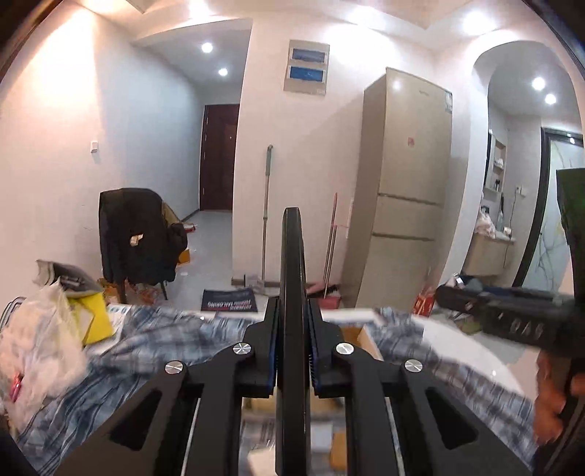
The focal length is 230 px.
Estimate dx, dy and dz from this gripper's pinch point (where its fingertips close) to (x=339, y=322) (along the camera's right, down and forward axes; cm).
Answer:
(11.4, 14.7, 38.2)

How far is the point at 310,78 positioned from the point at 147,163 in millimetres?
2062

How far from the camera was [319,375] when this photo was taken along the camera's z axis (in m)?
0.070

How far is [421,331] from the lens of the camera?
1.437 feet

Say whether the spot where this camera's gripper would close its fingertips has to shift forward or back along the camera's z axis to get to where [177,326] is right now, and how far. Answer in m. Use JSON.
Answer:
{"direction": "forward", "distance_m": 0.261}

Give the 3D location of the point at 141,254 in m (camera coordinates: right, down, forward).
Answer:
(-0.974, 0.046, 1.210)

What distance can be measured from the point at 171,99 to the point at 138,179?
4.425 feet

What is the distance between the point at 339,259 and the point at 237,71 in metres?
3.046

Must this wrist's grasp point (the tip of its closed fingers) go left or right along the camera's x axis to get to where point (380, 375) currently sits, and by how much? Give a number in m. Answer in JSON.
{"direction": "right", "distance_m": 0.032}

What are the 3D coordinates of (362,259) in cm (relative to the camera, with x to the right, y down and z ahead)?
(47.0, 8.0, 146.2)

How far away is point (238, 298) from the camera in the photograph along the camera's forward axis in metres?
1.742

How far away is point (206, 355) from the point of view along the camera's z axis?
1.217 ft

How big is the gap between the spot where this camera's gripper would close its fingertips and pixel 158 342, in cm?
36.8

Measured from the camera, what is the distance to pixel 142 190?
3.956 ft

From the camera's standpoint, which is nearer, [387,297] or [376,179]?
[376,179]

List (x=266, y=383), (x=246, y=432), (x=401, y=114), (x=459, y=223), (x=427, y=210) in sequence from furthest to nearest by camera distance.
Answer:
(x=459, y=223) → (x=427, y=210) → (x=401, y=114) → (x=246, y=432) → (x=266, y=383)

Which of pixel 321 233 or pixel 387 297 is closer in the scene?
pixel 387 297

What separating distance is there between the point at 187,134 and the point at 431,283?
13.127 feet

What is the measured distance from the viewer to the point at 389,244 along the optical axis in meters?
1.349

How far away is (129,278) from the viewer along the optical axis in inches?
49.72

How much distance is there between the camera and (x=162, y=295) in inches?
63.33

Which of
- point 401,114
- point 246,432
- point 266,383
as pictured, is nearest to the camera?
point 266,383

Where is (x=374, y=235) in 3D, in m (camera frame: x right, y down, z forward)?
(0.506, -0.069, 1.325)

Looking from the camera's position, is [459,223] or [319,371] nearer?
[319,371]

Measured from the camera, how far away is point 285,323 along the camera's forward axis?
0.310ft

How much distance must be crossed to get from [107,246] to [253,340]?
157.4 centimetres

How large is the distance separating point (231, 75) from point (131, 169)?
7.198 ft
